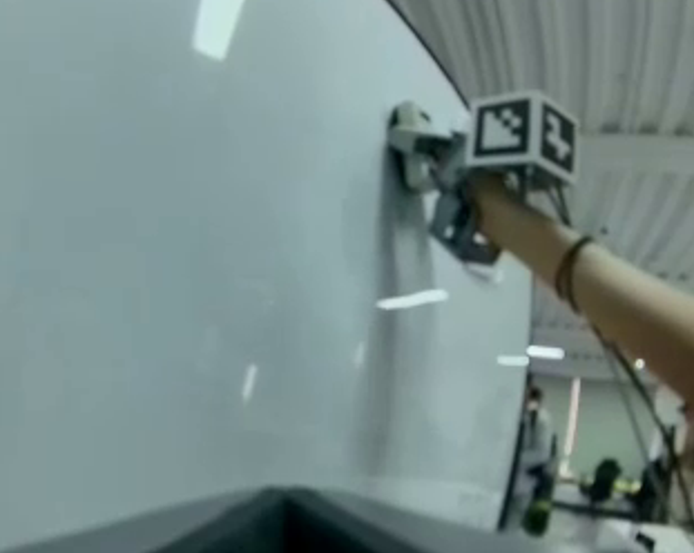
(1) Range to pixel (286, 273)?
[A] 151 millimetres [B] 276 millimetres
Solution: B
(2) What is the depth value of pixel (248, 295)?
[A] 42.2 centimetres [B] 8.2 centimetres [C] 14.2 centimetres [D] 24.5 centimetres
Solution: D
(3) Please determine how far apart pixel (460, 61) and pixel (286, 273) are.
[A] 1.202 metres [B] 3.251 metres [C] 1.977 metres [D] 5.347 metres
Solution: C
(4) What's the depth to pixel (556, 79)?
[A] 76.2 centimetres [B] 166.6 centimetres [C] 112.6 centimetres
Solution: B
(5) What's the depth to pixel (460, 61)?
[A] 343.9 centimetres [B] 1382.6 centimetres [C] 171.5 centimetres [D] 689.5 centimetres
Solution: C
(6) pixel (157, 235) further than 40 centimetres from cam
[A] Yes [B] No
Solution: B
